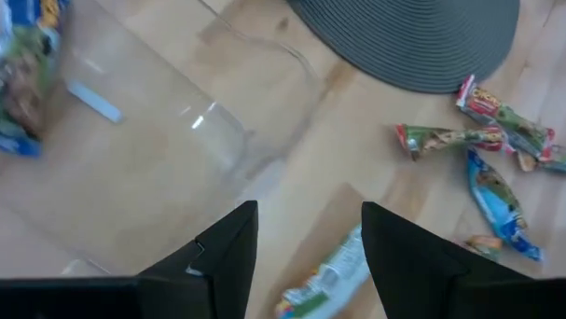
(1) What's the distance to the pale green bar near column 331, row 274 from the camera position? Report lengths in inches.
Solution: 9.0 inches.
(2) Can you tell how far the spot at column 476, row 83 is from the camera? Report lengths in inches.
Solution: 13.8 inches.
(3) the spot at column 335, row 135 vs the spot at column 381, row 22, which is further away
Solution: The spot at column 381, row 22.
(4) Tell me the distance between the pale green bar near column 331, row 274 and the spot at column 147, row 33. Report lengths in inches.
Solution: 9.4 inches.
